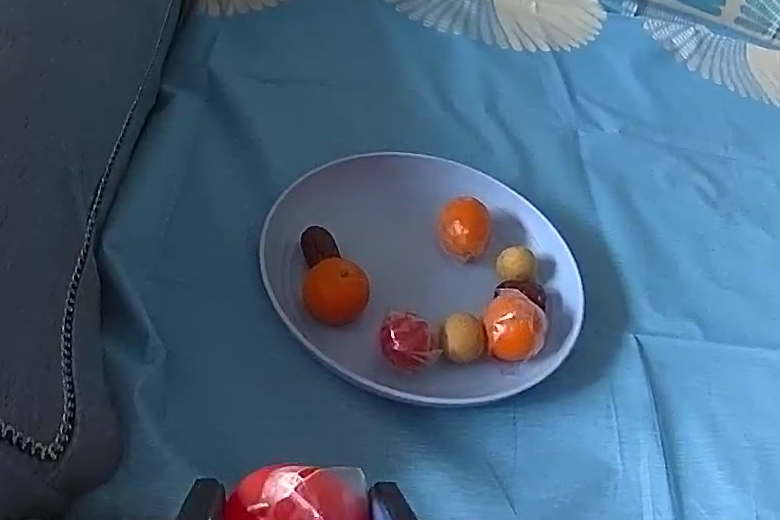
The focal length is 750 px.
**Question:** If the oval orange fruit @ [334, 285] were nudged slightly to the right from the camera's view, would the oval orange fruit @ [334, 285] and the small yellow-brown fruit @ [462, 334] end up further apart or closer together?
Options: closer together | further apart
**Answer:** closer together

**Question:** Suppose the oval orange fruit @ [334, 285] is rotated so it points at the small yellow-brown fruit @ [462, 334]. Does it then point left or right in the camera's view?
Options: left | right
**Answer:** right

